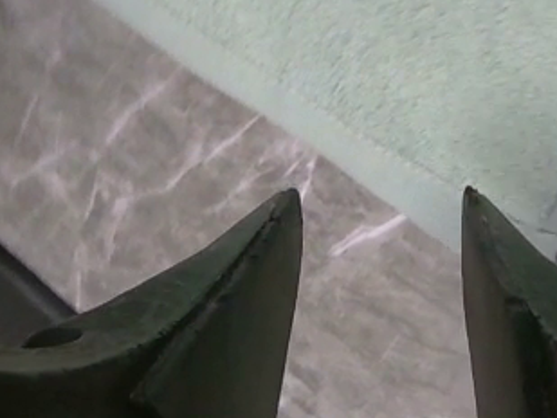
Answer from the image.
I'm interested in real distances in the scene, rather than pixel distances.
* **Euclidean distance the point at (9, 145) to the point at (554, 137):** 22.1 cm.
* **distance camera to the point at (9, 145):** 30.4 cm.
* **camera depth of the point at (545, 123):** 17.1 cm.
